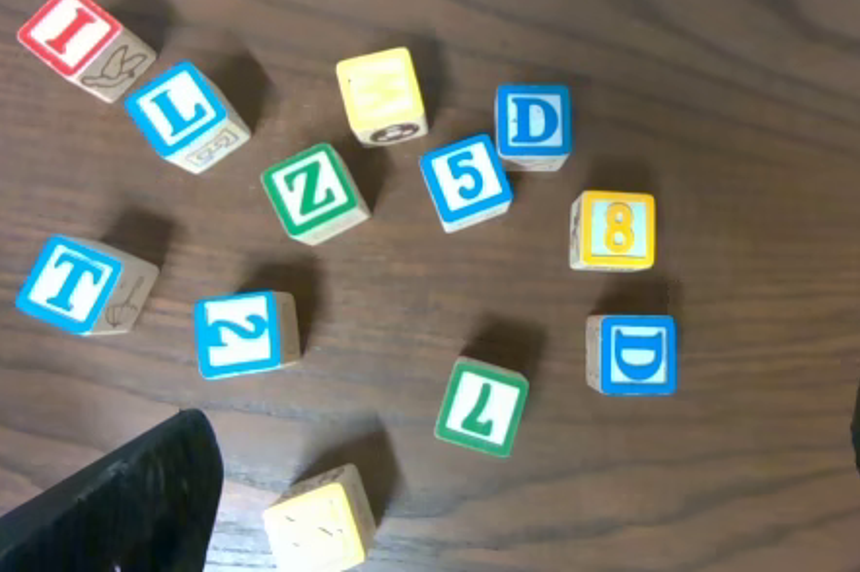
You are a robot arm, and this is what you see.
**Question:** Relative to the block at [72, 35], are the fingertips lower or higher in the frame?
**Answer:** The fingertips are lower in the frame.

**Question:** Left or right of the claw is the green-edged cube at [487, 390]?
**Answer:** Left!

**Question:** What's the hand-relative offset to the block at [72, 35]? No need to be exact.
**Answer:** Looks like 18 cm to the left, 3 cm up and 18 cm forward.

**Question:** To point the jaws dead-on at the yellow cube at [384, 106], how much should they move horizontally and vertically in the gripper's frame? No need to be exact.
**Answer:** Slide 6 cm to the left and 1 cm up.

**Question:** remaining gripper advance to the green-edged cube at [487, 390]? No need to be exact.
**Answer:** Roughly 12 cm.

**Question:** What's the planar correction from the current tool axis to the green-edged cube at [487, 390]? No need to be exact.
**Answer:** The in-plane displacement from the gripper axis to the green-edged cube at [487, 390] amounts to 1 cm to the left and 9 cm down.

